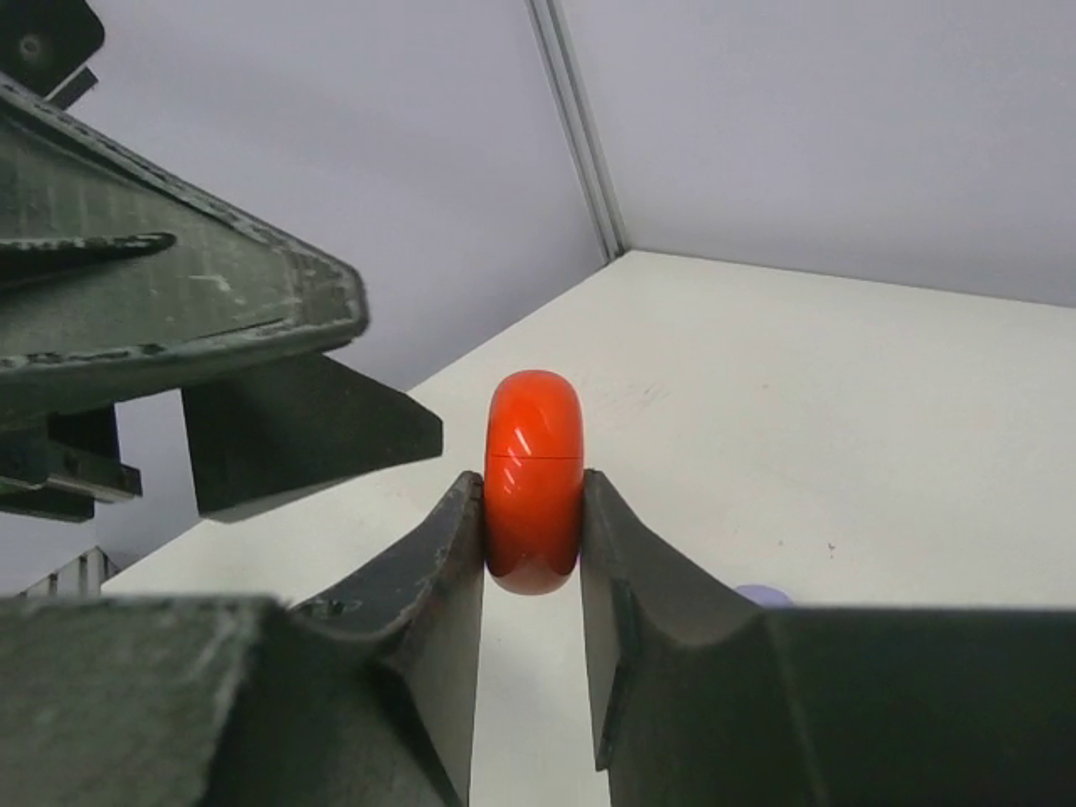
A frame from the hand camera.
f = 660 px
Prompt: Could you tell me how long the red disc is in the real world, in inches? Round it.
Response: 2 in

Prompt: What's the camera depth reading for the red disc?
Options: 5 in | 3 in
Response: 5 in

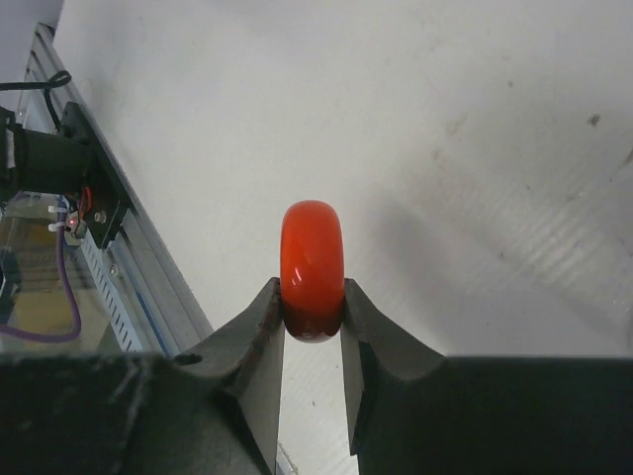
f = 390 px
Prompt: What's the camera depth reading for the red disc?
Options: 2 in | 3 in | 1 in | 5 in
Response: 5 in

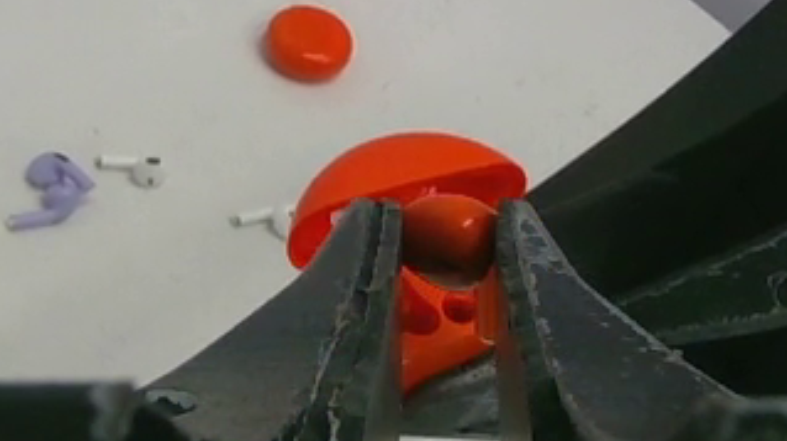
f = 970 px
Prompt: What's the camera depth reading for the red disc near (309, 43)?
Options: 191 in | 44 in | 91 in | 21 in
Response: 21 in

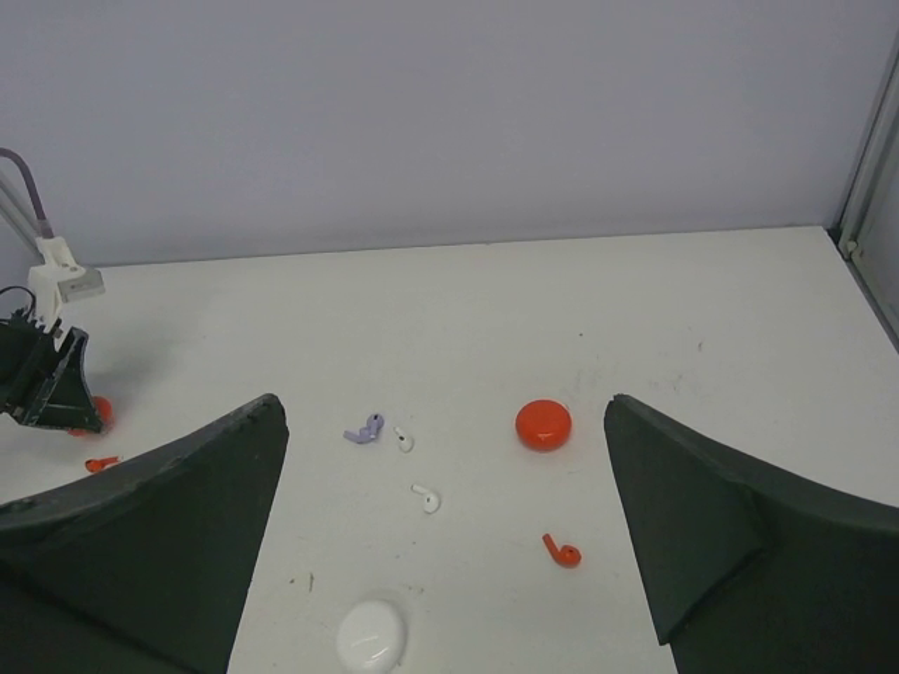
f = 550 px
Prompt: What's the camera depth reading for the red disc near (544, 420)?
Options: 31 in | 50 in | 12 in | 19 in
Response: 19 in

